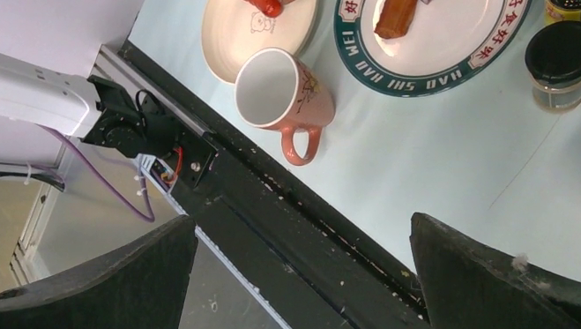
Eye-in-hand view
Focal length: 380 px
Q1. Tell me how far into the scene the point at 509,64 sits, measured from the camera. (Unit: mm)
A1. 350 mm.

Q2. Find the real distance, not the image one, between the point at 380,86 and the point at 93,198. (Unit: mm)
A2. 606 mm.

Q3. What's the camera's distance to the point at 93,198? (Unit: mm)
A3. 743 mm.

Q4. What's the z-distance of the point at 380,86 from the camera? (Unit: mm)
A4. 400 mm.

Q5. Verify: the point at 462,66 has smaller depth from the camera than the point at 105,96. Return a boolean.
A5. True

